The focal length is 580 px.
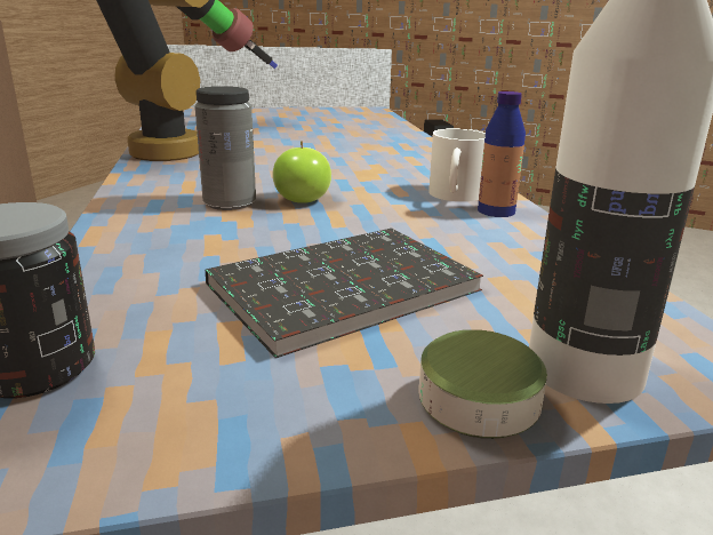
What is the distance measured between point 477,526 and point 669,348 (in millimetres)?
1011

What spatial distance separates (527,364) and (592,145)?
14.9cm

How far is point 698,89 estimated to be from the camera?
12.57 inches

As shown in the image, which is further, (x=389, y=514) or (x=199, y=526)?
(x=389, y=514)

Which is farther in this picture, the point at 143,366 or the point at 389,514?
the point at 143,366

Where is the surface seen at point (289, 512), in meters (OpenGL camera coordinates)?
(-0.037, -0.137, -0.332)

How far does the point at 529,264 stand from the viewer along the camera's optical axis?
625mm

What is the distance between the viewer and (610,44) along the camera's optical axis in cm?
32.7

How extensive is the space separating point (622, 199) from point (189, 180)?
2.277ft

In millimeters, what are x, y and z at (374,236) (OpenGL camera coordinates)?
(20, 36, -649)

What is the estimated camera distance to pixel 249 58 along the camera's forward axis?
1.47 m

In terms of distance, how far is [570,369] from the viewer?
406 millimetres

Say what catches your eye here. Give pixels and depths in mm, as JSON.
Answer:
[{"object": "jar", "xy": [14, 297], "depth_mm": 373}, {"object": "book", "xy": [337, 288], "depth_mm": 528}, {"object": "mug", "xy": [456, 165], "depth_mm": 768}]

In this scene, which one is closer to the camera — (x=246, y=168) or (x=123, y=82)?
(x=246, y=168)

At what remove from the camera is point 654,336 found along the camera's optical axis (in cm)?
39.6

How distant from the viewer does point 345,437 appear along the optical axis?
374 millimetres

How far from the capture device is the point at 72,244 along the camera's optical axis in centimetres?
40.3

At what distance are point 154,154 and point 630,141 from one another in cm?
82.8
